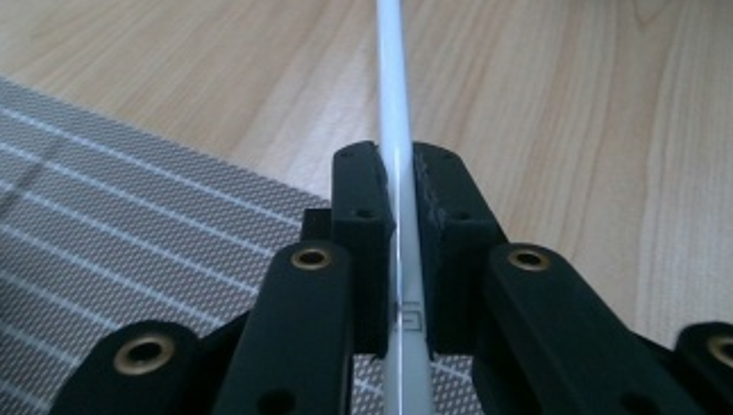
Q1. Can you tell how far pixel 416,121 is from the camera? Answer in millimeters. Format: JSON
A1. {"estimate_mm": 183}

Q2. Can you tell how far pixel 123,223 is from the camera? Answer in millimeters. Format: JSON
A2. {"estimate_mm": 160}

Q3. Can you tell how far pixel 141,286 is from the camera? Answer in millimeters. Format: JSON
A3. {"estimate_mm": 150}

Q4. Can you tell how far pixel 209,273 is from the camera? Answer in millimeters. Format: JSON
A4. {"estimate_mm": 153}

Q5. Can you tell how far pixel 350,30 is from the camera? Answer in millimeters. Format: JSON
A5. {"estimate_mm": 205}

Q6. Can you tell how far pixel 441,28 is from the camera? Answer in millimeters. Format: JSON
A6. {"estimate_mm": 207}

